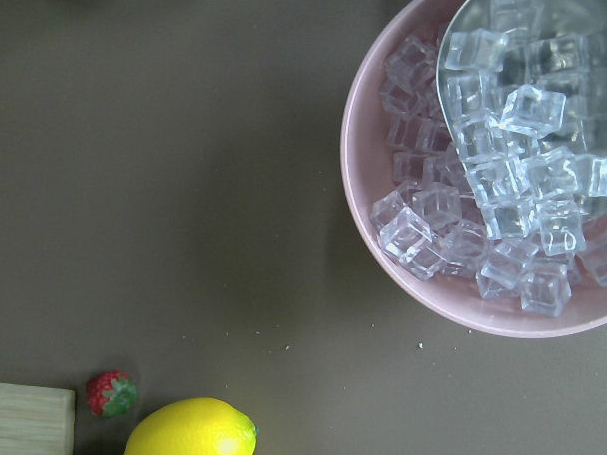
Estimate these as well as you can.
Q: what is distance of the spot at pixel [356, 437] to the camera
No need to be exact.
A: about 35 cm
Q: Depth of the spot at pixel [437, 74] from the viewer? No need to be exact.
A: about 25 cm
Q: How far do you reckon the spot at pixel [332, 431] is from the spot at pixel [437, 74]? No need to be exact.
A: about 26 cm
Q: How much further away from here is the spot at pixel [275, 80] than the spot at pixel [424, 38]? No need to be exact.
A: about 7 cm
